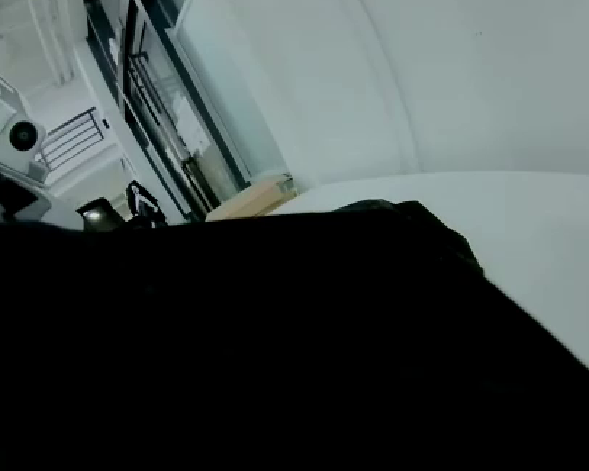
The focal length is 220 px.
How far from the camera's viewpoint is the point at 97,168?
11.151ft

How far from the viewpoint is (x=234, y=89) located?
3.890 feet

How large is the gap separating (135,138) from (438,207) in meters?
4.502

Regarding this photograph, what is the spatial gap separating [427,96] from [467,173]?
0.158 m

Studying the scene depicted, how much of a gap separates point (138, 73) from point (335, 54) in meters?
2.656

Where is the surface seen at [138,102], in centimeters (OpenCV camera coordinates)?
(-204.9, -182.2, 231.9)

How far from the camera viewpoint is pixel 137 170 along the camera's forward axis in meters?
3.271

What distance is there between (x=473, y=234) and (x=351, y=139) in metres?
0.376

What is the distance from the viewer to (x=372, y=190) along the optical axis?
0.421 metres

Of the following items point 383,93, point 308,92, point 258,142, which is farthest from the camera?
point 258,142

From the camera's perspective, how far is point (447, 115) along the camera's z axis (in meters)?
0.325

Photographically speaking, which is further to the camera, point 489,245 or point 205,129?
point 205,129

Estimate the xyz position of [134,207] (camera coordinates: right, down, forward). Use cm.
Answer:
(-278.8, -52.3, 331.1)

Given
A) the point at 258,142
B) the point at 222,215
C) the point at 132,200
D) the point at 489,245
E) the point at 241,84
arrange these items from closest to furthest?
the point at 489,245 < the point at 222,215 < the point at 241,84 < the point at 258,142 < the point at 132,200

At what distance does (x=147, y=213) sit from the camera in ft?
10.730

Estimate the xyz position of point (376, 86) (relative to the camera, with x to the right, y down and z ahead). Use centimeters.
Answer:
(16.3, -30.1, 38.4)

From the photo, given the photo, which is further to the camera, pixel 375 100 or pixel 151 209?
pixel 151 209

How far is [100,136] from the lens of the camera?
3.265 metres

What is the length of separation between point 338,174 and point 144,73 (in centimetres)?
262.0

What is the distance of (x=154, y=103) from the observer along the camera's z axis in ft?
6.241

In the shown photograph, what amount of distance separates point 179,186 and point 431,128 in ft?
10.389

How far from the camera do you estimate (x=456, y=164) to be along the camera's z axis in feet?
1.176

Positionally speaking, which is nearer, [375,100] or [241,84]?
[375,100]
